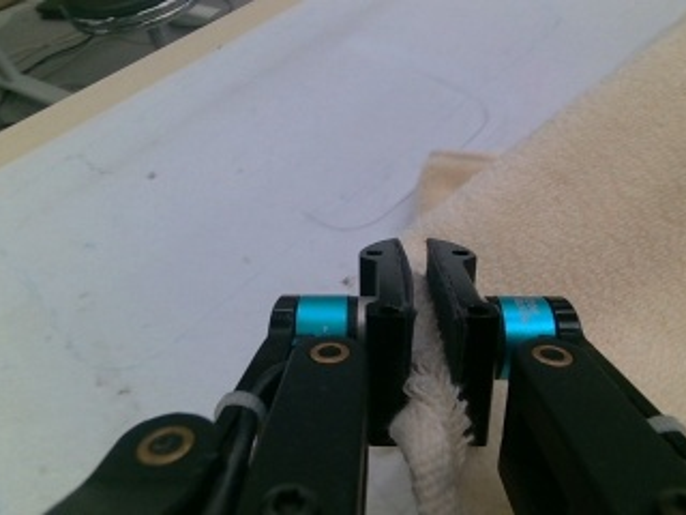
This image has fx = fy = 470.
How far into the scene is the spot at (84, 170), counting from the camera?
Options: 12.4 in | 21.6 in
12.4 in
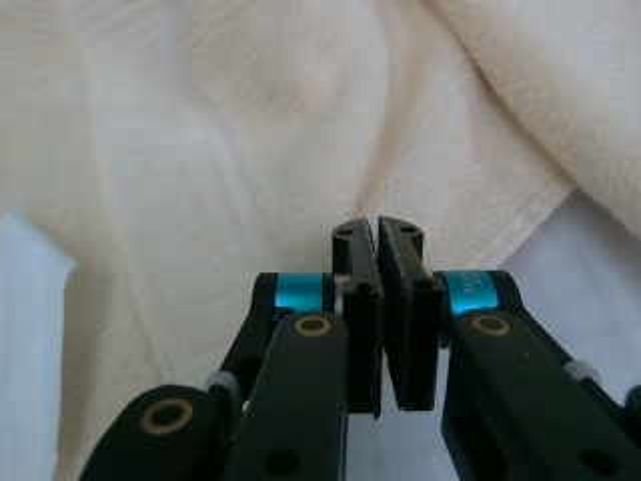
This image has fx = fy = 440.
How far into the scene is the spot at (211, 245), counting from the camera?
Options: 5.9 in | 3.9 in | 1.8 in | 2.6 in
5.9 in
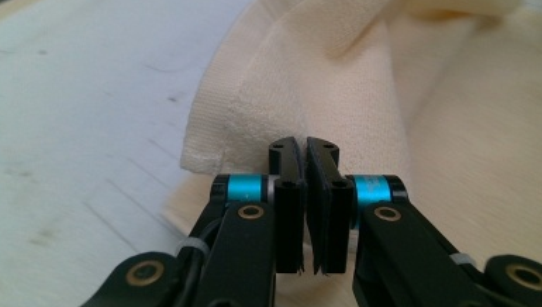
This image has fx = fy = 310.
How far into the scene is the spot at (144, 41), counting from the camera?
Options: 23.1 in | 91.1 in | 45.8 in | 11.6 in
11.6 in
